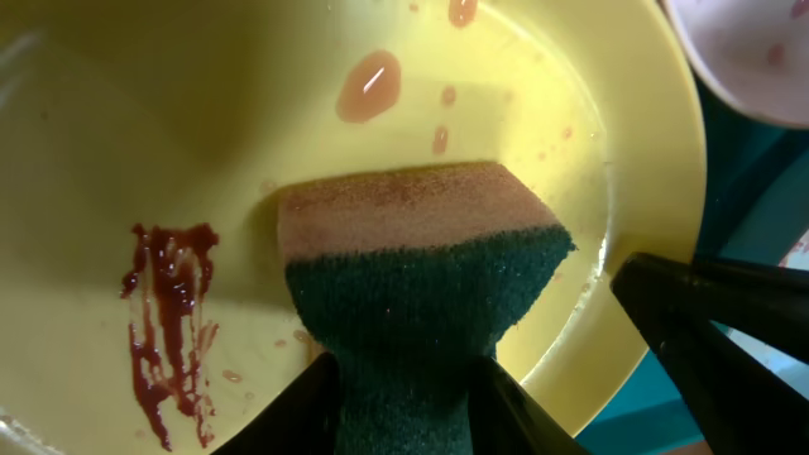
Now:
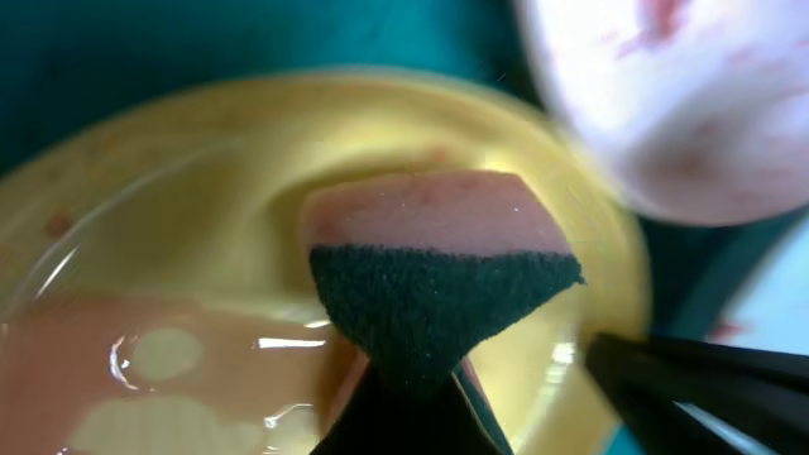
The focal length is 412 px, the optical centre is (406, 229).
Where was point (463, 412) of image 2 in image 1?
on the gripper
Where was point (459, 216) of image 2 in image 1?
moved
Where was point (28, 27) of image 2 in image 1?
out of view
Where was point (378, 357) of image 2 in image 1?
on the gripper
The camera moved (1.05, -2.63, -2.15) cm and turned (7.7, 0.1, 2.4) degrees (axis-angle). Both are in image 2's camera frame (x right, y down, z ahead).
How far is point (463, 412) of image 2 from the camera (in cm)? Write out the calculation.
Same point in image 1: it moves with the camera, so can't triangulate
Depth ~ 6.5 cm
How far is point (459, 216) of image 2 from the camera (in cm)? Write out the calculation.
Same point in image 1: it moved, so can't triangulate
Depth ~ 8.4 cm
